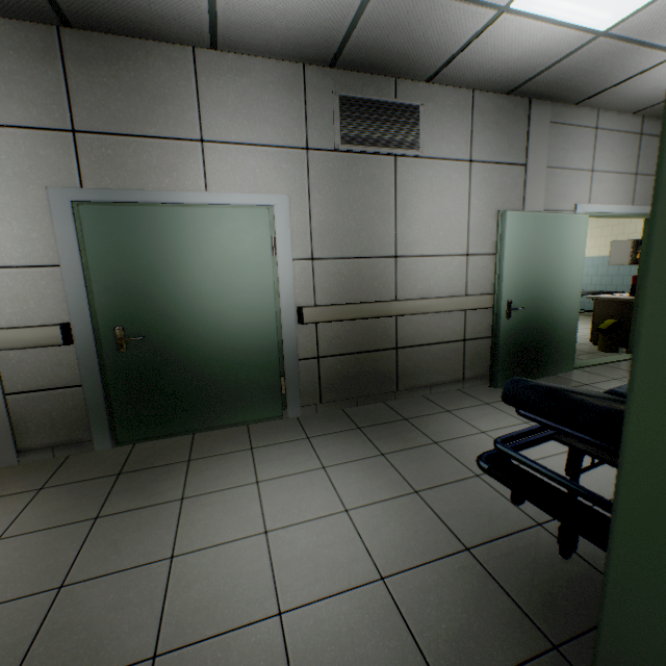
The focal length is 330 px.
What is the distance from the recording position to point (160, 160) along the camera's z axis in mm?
2754

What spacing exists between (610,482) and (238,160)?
12.4ft

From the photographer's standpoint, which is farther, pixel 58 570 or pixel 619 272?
pixel 619 272

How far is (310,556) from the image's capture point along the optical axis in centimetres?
177

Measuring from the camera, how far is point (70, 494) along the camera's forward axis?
235cm

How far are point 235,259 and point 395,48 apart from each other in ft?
7.33

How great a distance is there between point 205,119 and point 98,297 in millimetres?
1739

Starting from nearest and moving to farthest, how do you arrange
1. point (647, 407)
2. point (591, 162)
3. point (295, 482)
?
1. point (647, 407)
2. point (295, 482)
3. point (591, 162)

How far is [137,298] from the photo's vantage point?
2854 mm

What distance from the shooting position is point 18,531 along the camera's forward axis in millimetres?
2023

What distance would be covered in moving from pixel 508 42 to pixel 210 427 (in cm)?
427

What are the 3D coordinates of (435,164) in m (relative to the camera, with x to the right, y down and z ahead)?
(1.08, -1.78, 3.52)

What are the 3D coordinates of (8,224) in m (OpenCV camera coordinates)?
(-2.45, -0.82, 2.52)

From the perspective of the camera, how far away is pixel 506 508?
2.06 meters

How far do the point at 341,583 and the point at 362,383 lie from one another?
7.18 feet

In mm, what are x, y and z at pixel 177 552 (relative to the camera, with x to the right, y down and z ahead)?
(-853, 1201, 1826)

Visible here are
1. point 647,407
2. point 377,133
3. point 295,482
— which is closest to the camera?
point 647,407

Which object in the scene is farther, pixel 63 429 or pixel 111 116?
pixel 63 429

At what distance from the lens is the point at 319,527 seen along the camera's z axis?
197 centimetres

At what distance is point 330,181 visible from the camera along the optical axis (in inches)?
126

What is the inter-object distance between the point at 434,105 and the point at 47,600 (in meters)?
4.70

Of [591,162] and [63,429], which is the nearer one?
[63,429]

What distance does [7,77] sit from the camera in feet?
7.82
